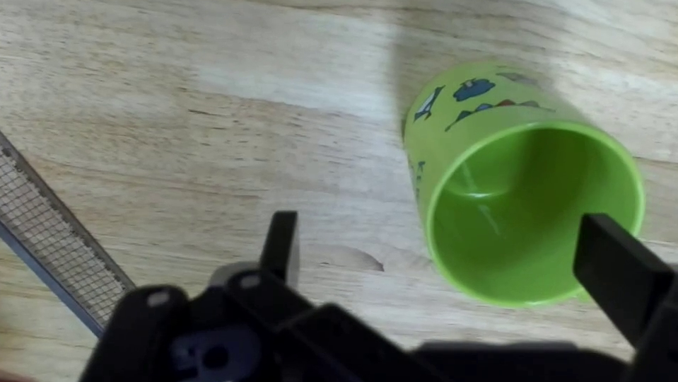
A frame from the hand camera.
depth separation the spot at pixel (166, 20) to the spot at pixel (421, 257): 0.07m
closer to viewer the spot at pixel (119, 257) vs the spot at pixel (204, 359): the spot at pixel (204, 359)
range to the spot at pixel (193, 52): 0.27m
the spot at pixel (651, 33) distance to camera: 0.26m
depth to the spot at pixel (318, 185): 0.31m
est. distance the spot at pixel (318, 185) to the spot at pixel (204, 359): 0.20m
